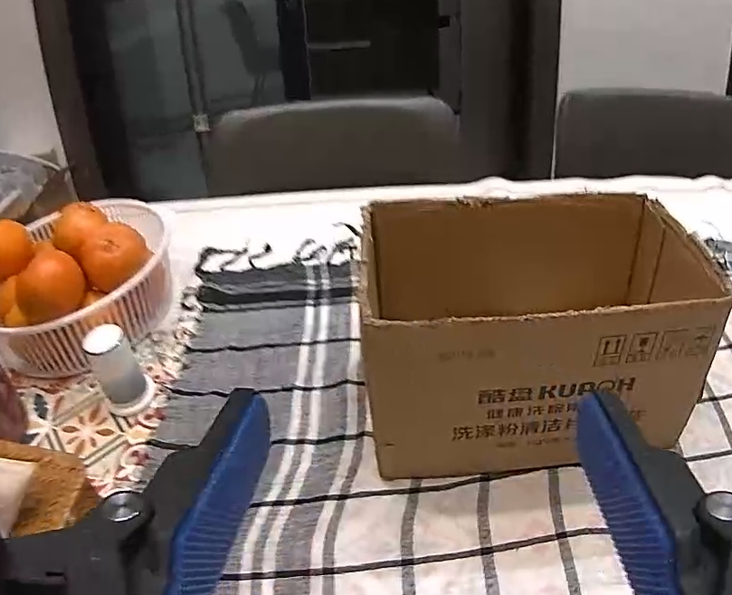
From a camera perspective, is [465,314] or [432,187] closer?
[465,314]

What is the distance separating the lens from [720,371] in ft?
1.42

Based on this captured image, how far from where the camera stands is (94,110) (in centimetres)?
165.4

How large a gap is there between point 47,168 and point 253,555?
64.80 inches

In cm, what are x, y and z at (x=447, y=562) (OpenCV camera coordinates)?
(5.0, 17.6, 33.6)

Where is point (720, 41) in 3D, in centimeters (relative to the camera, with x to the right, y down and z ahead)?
(107.6, -77.6, 131.7)

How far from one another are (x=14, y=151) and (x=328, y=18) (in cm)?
157.3

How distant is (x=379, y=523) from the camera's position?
366 mm

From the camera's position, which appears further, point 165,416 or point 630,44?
point 630,44

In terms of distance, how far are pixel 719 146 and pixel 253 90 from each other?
1331 mm

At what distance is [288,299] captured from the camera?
58.2 cm

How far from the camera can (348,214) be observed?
72.6 centimetres

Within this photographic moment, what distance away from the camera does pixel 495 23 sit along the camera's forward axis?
1557 mm

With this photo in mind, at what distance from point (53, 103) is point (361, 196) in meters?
1.33

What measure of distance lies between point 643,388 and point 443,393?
13.3cm

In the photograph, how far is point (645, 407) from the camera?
341mm

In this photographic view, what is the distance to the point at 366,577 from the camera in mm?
333

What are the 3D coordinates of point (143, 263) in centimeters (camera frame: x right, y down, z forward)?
(-22.0, -3.1, 51.7)

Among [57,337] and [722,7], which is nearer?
[57,337]

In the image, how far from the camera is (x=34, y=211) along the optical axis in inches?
59.54

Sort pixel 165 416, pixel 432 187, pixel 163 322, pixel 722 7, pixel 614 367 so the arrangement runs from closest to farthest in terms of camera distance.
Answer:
pixel 614 367
pixel 165 416
pixel 163 322
pixel 432 187
pixel 722 7

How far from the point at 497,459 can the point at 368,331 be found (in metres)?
0.15

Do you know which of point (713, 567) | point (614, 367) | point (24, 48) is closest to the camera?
point (713, 567)
